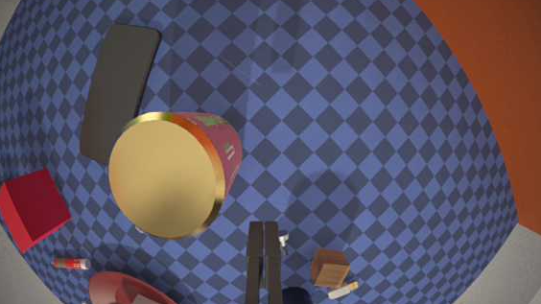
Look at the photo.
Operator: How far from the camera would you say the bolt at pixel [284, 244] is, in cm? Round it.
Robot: Seen from the camera, the bolt at pixel [284, 244] lies at a depth of 23 centimeters.
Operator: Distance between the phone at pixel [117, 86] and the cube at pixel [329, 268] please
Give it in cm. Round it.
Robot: The real-world distance between the phone at pixel [117, 86] and the cube at pixel [329, 268] is approximately 29 centimeters.
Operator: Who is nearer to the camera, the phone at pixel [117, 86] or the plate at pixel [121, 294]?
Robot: In the comparison between the phone at pixel [117, 86] and the plate at pixel [121, 294], the closer to the camera is the phone.
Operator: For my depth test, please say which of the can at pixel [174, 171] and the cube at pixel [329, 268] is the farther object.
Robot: Out of the can at pixel [174, 171] and the cube at pixel [329, 268], the one further from the camera is the cube.
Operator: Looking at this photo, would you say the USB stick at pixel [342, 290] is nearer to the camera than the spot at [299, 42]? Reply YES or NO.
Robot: NO
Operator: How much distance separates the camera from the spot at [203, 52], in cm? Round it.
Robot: Looking through the camera, the spot at [203, 52] is about 21 centimeters away.
